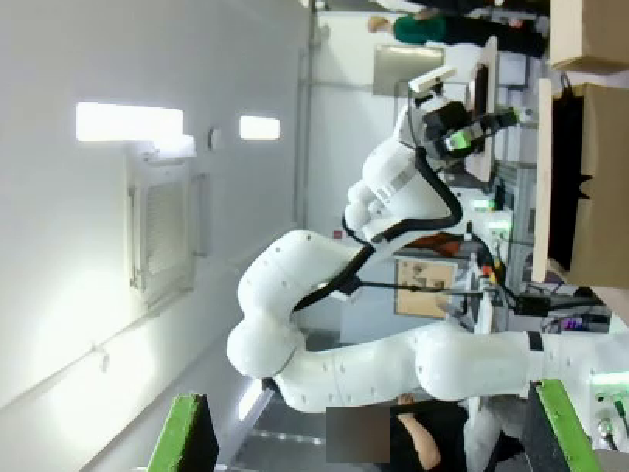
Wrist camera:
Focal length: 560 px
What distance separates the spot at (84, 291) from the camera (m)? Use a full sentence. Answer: The camera sees the spot at (84, 291) at a depth of 2.520 meters.
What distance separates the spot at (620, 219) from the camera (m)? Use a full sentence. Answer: The camera sees the spot at (620, 219) at a depth of 0.607 meters.
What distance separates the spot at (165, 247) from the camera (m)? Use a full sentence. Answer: The camera sees the spot at (165, 247) at a depth of 3.241 meters.
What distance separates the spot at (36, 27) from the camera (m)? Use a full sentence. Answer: The camera sees the spot at (36, 27) at a depth of 1.983 meters.
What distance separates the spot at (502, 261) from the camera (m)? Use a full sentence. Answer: The camera sees the spot at (502, 261) at a depth of 2.359 meters.
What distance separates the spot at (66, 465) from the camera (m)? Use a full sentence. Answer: The camera sees the spot at (66, 465) at a depth of 2.362 meters.
